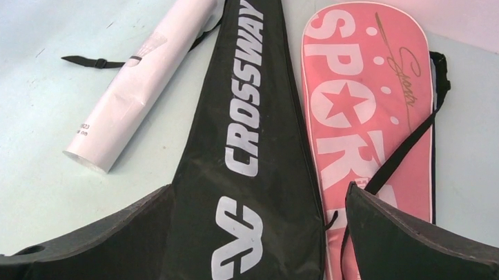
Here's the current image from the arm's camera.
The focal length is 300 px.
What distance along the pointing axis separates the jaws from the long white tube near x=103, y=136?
Something like 21.2 centimeters.
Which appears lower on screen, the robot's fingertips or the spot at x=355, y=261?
In the shot, the spot at x=355, y=261 appears lower than the robot's fingertips.
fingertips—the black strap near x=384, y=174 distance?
The fingertips are 32.2 centimeters from the black strap near x=384, y=174.
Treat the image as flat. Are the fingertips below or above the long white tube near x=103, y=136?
The fingertips appear below the long white tube near x=103, y=136 in the image.
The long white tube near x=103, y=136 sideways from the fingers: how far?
Just about 22.8 centimeters left.
